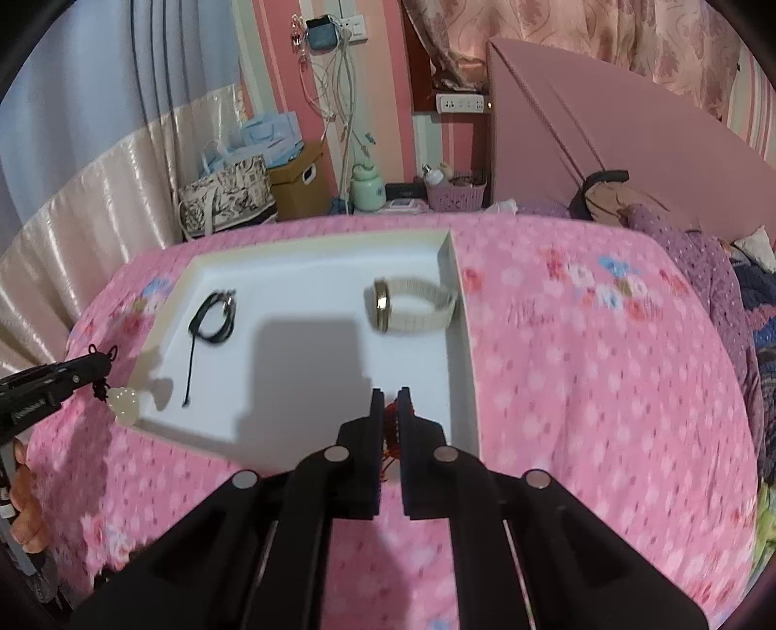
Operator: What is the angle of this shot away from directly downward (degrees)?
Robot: 39°.
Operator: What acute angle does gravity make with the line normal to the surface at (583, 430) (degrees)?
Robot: 0°.
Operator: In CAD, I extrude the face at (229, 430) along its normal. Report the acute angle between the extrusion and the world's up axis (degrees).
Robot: 1°.
